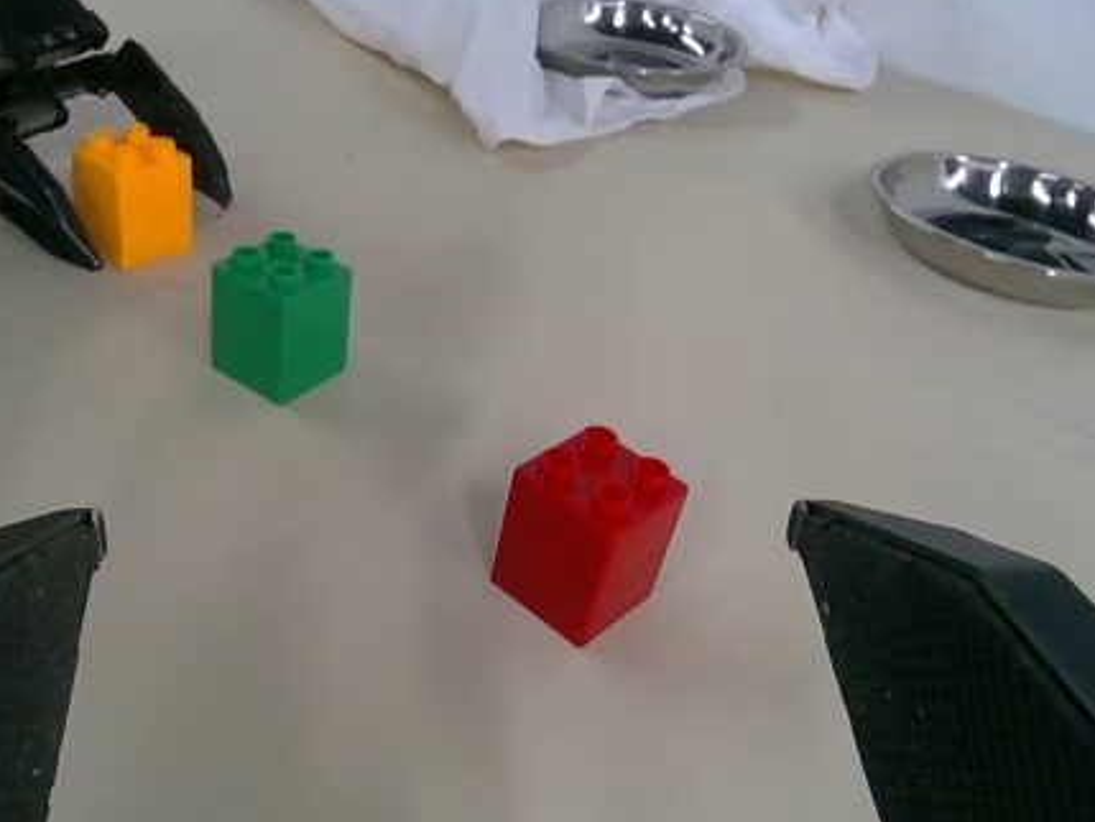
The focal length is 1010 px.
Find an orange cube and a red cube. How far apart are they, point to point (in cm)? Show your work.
Orange cube: pixel (134, 177), depth ≈ 35.3 cm
Red cube: pixel (593, 509), depth ≈ 23.3 cm
Gap in the image plane ≈ 17.7 cm
Depth gap = 35.3 − 23.3 = 12.0 cm
Total distance = √(gap in the image plane² + depth gap²) = √(17.7² + 12.0²) = 21.4 cm
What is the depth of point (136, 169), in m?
0.35
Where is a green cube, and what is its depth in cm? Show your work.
Position in the image: (282, 294)
Edges: (282, 233), (282, 402)
Apparent size = 402 − 233 = 169 px
Actual size ≈ 5.2 cm
Distance from the camera = focal length × actual size / apparent size = 1010 × 5.2 / 169 = 31.1 cm
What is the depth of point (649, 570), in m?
0.25
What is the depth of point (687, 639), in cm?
25.2
